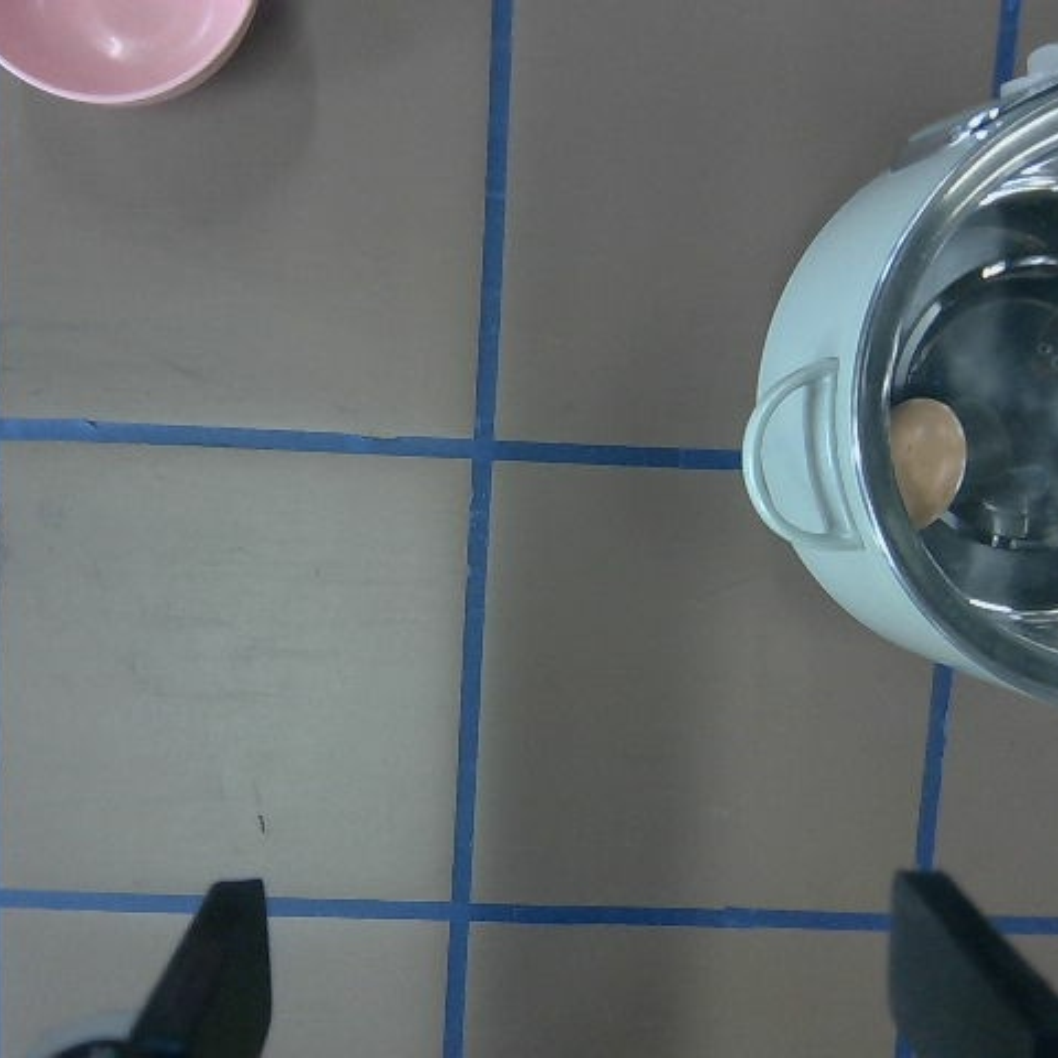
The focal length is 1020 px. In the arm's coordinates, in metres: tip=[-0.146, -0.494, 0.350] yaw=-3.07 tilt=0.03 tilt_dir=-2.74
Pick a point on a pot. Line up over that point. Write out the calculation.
Pot: at (1001, 285)
Spot straight below the gripper: (499, 579)
Gap right in the picture ≈ 0.228 m
Gap up in the picture ≈ 0.137 m
Picture right, in the arm's axes = (cos(yaw), sin(yaw)) = (cos(-3.07), sin(-3.07)) = (-0.997, -0.072)
Picture up, in the arm's axes = (-sin(yaw), cos(yaw)) = (0.072, -0.997)
Move = gap right × picture right + gap up × picture up = 0.228 × (-0.997, -0.072) + 0.137 × (0.072, -0.997) = (-0.217, -0.153) m
Goal = tip + move = (-0.146, -0.494) + (-0.217, -0.153) = (-0.363, -0.647) m
Length of the move = √((-0.217)² + (-0.153)²) = 0.266 m
Lined up to begin with (within 0.02 m)? 0.266 ≥ 0.02, so no
